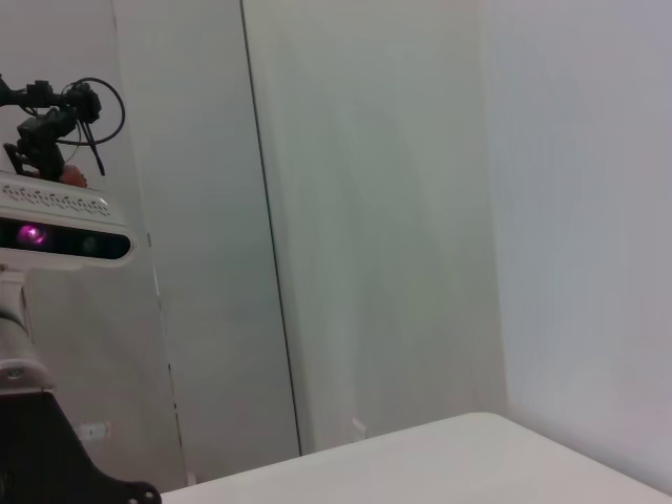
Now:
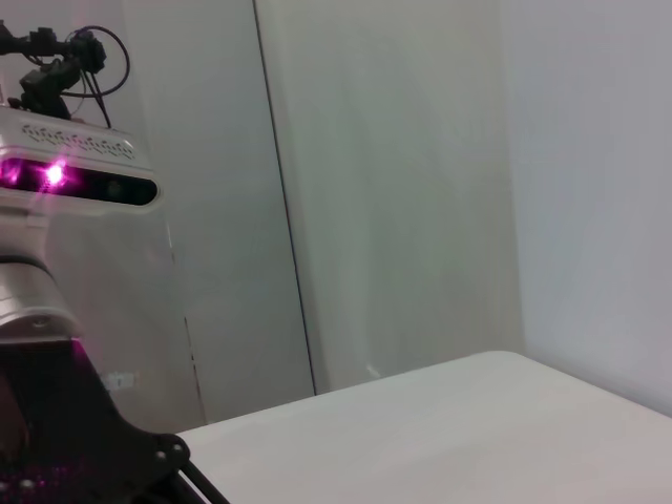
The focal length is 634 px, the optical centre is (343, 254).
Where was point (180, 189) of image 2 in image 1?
[169, 237]
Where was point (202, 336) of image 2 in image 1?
[186, 385]
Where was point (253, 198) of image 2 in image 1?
[242, 247]
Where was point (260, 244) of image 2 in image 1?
[248, 292]
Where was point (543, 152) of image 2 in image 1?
[523, 218]
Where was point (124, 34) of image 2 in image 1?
[121, 85]
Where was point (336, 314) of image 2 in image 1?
[322, 366]
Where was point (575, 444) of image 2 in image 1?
out of view
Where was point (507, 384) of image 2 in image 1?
[489, 448]
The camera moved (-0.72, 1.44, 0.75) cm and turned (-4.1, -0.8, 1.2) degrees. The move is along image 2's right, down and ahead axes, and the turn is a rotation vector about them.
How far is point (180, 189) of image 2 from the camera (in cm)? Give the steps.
Match in image 1: (169, 237)
Lens distortion: small
With the camera's turn undone = (169, 237) rotated by (4.1, 0.8, -1.2) degrees = (177, 195)
Shift in y = 195 - 189 = 6 px, too small to triangulate
Estimated depth ~ 172.5 cm
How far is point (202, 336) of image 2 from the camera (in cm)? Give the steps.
Match in image 1: (186, 385)
Lens distortion: small
With the camera's turn undone = (186, 385) rotated by (4.1, 0.8, -1.2) degrees = (199, 341)
Shift in y = 341 - 336 = 5 px, too small to triangulate
Estimated depth ~ 181.4 cm
